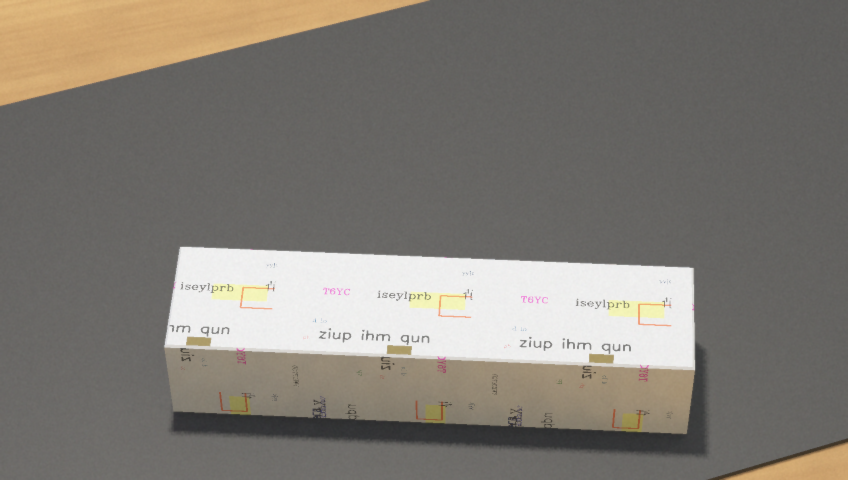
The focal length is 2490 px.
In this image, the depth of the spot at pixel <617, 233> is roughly 0.962 meters.
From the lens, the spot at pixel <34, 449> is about 0.900 meters away.
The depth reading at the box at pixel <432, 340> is 0.880 meters.
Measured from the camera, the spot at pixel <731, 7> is 1.040 meters away.
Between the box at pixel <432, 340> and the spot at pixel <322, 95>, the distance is 0.166 meters.
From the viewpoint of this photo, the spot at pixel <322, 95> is 1.010 meters away.
